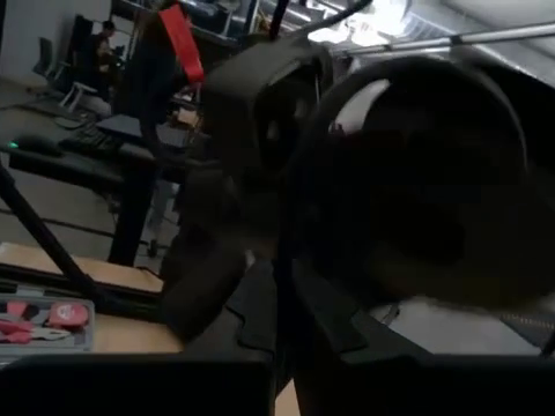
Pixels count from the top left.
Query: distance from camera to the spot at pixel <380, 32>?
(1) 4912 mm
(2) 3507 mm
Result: (1) 4912 mm
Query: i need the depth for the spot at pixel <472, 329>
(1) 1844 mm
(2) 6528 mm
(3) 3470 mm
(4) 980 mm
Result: (3) 3470 mm
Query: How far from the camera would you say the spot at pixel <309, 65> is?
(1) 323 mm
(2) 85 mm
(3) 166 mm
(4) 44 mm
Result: (3) 166 mm
